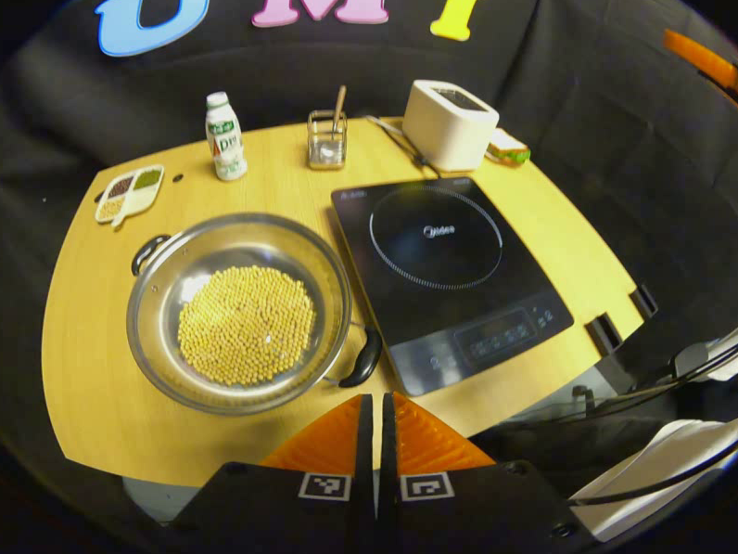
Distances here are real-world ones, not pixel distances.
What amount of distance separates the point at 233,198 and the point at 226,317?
11.34 inches

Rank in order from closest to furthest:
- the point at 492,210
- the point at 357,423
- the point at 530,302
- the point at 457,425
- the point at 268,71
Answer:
the point at 357,423, the point at 457,425, the point at 530,302, the point at 492,210, the point at 268,71

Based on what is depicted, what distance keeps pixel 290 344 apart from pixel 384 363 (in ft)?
0.365

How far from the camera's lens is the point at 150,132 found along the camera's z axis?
1.744 feet

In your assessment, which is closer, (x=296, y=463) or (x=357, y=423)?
(x=296, y=463)

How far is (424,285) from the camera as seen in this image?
0.361 m

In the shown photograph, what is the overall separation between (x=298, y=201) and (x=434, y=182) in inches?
9.59

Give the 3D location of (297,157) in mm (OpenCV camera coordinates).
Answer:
(-158, -294, 586)

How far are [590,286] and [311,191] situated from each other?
55.7 centimetres

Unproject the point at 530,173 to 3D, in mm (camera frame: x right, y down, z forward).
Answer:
(405, -287, 622)

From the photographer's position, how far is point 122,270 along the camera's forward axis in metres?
0.388

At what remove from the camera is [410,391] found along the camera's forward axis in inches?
11.38

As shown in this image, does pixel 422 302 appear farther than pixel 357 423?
Yes

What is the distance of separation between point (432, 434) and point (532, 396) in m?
0.312

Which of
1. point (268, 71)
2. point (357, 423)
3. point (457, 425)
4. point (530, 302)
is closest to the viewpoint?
point (357, 423)

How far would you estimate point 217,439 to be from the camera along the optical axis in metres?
0.266

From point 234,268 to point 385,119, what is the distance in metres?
0.664

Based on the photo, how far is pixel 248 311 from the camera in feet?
1.142

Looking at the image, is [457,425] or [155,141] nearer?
[457,425]

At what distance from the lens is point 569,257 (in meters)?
0.471

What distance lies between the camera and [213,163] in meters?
0.561

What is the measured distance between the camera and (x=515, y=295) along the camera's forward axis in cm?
35.9

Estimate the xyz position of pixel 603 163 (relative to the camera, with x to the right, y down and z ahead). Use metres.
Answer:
(0.952, -0.504, 0.840)
